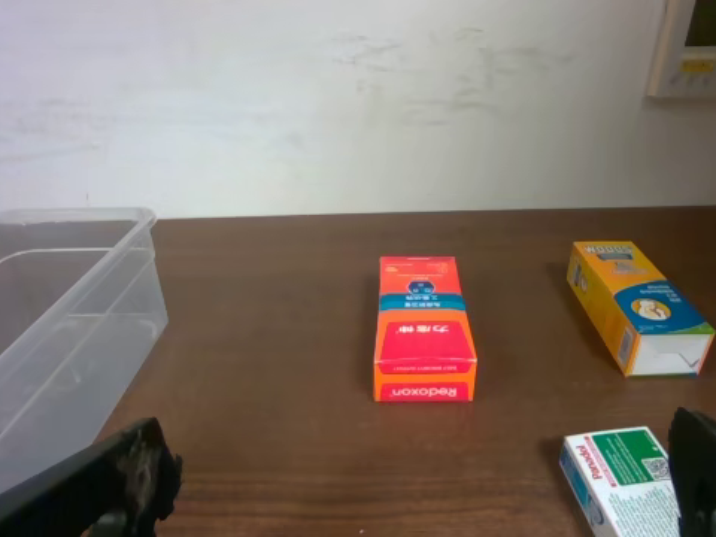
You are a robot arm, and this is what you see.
**Would the part of the green-white box @ column 622, row 481 be in the half of this photo touching the neighbouring image if the neighbour went on the left?**
No.

**Within the frame, could more equal-width items be lined up side by side to the right of the yellow box @ column 639, row 305 than to its left?**
No.

**If the hand sits mid-frame, which side of it, left or right, has more room to spare because of the green-white box @ column 622, row 481?**
Left.

